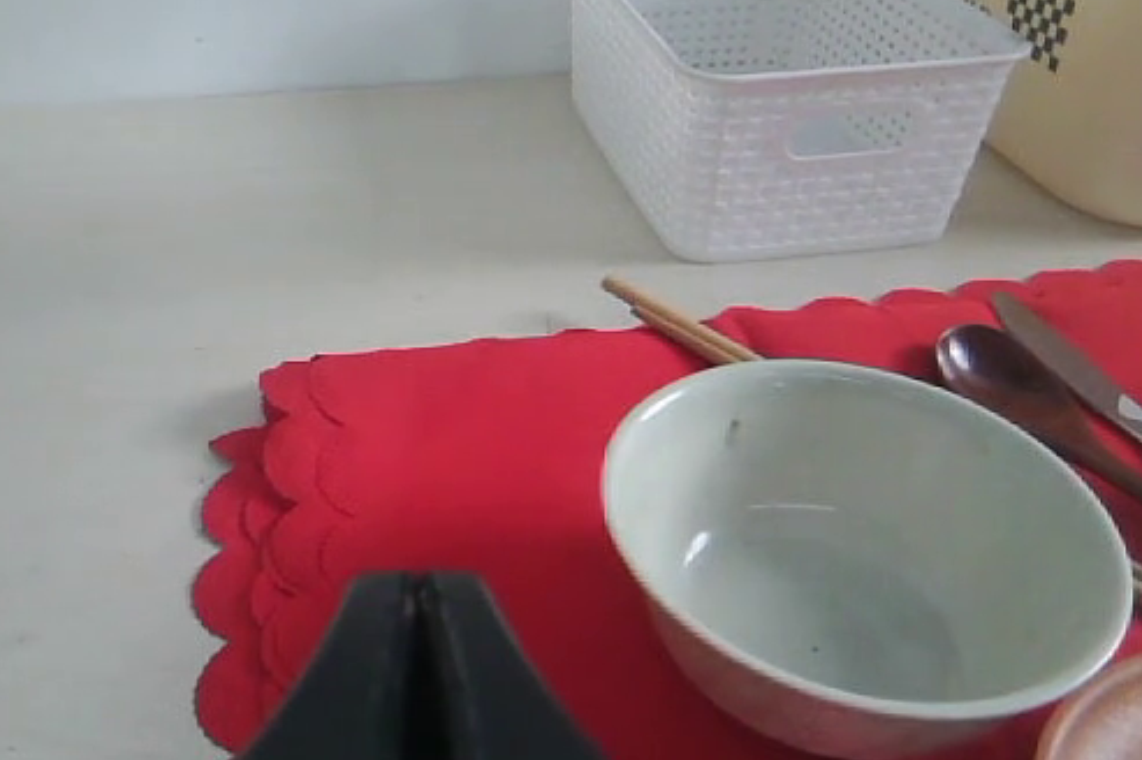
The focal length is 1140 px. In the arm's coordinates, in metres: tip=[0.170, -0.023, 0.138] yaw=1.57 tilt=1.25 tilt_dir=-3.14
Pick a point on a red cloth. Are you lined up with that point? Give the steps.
Red cloth: at (441, 450)
Spot straight below the gripper: below the picture
Error right in the picture ≈ 0.005 m
Error up in the picture ≈ 0.210 m
Picture right, in the arm's axes = (cos(yaw), sin(yaw)) = (cos(1.57), sin(1.57)) = (0.001, 1.000)
Picture up, in the arm's axes = (-sin(yaw), cos(yaw)) = (-1.000, 0.001)
Move = error right × picture right + error up × picture up = 0.005 × (0.001, 1.000) + 0.210 × (-1.000, 0.001) = (-0.210, 0.005) m
Goal = tip + move = (0.170, -0.023) + (-0.210, 0.005) = (-0.040, -0.018) m
Distance to move = √((-0.210)² + 0.005²) = 0.210 m
Lined up (within 0.02 m)? 0.210 ≥ 0.02, so no
